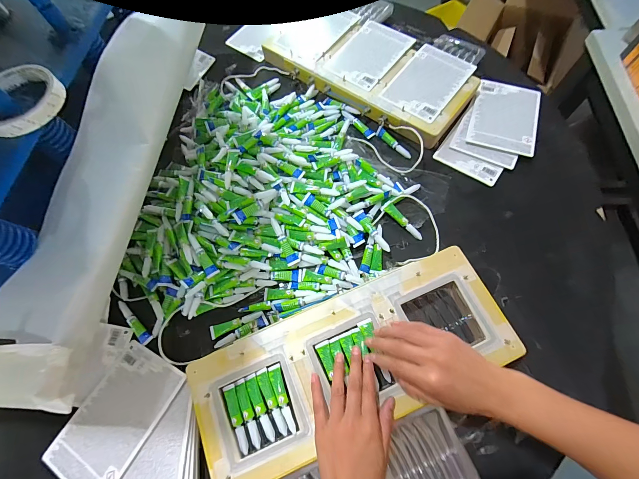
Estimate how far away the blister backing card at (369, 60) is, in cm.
60.5
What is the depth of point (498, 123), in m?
0.559
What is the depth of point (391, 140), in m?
0.555
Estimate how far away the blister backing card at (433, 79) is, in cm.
56.9
